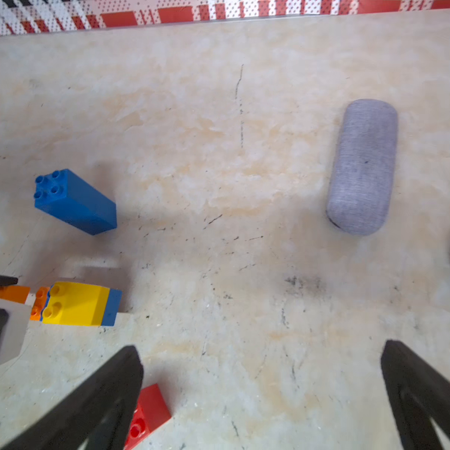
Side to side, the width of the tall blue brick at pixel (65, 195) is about 45 mm.
